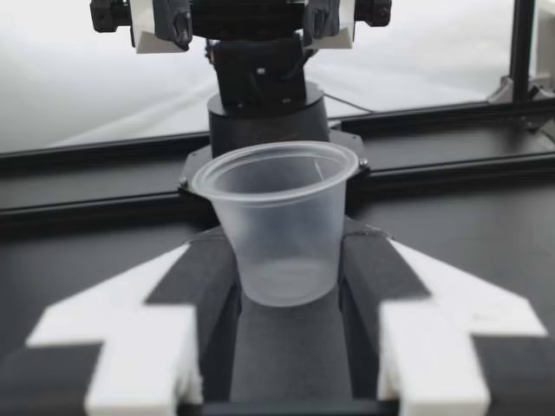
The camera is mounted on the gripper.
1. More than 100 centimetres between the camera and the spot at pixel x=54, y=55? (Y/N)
N
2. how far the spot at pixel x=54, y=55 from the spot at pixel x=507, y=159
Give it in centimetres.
approximately 63.6 centimetres
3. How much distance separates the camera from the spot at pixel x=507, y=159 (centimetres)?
approximately 54.9 centimetres
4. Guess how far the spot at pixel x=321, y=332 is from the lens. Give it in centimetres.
approximately 39.6 centimetres
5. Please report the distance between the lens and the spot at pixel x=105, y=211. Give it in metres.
approximately 0.568 metres
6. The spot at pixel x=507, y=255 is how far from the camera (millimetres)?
approximately 438 millimetres
